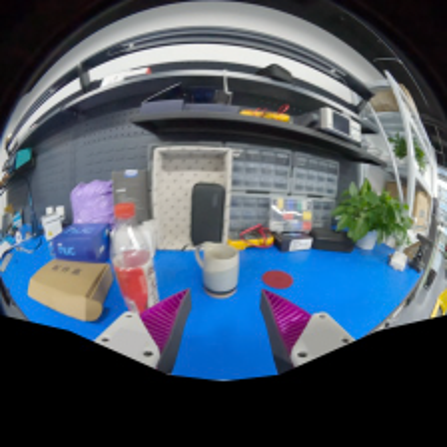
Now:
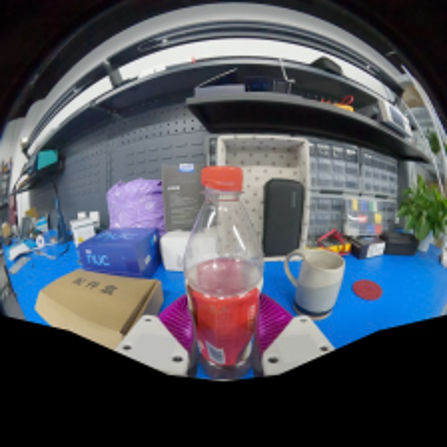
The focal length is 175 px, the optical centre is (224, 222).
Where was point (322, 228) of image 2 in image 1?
[248, 223]
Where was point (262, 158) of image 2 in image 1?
[193, 164]
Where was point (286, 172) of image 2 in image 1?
[213, 176]
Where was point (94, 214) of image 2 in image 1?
[60, 208]
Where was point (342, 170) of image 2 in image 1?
[271, 173]
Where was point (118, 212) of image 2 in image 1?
[80, 210]
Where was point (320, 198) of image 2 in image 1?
[246, 197]
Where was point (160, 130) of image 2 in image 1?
[116, 133]
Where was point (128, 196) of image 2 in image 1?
[87, 196]
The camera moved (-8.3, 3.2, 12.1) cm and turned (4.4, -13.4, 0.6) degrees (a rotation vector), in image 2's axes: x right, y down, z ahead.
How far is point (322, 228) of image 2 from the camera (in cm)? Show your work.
Same point in image 1: (248, 223)
Lens distortion: too large to triangulate
Estimated depth ≈ 54.4 cm
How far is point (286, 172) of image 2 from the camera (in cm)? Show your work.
Same point in image 1: (213, 176)
Lens distortion: too large to triangulate
Estimated depth ≈ 49.3 cm
